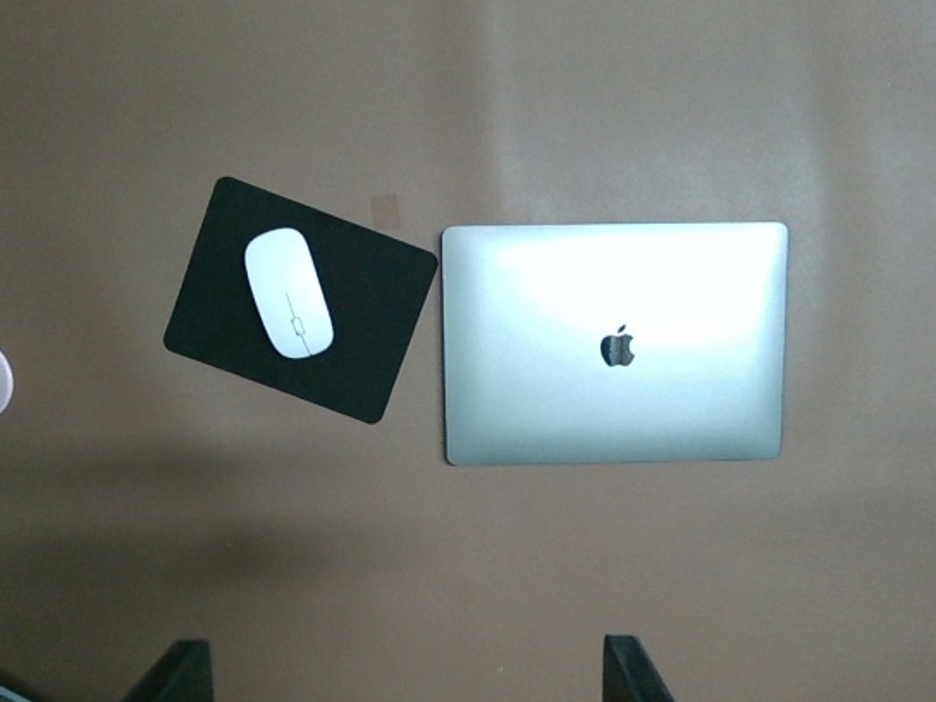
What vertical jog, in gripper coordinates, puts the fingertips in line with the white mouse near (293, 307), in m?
up: 0.105 meters

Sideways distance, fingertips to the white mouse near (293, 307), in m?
left: 0.127 meters

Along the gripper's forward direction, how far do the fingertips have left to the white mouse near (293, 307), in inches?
16.4 inches

